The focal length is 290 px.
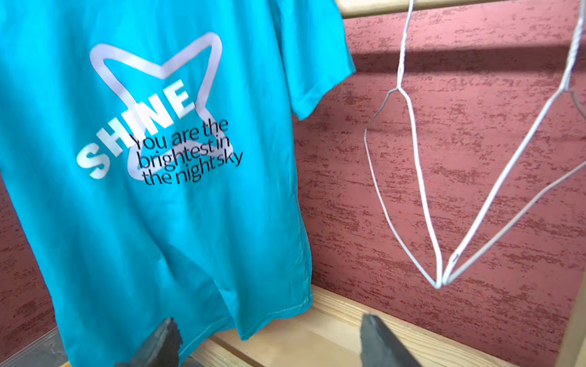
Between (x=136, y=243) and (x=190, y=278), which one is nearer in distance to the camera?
(x=136, y=243)

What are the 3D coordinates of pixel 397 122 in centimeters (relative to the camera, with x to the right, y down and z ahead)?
(18.3, -10.2, 53.4)

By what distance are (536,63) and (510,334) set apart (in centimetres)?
42.7

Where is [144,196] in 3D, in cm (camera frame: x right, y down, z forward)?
(-17.9, 1.4, 33.2)

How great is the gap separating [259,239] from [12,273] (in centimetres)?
57.3

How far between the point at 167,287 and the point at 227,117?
21.7cm

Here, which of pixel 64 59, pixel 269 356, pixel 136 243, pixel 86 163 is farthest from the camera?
pixel 269 356

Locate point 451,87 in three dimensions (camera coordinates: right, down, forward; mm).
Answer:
(248, -143, 480)

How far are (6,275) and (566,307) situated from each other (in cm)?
103.1

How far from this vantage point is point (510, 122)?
1.519ft

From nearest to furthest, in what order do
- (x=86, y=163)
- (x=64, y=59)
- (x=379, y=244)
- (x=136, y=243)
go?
(x=64, y=59), (x=86, y=163), (x=136, y=243), (x=379, y=244)

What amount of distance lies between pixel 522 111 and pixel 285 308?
0.439 meters

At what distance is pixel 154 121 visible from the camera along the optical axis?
0.312 m

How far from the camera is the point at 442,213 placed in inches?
21.67

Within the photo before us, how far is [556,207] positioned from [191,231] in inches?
20.93

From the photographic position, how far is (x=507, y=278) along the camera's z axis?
0.535 m

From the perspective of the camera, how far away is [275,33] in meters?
0.342

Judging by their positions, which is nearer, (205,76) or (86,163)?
(86,163)

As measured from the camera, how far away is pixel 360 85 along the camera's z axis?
54.2cm

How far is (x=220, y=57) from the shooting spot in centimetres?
33.3

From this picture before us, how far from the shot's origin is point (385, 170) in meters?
0.572

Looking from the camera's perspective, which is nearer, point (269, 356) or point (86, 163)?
point (86, 163)

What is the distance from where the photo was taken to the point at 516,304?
1.778ft
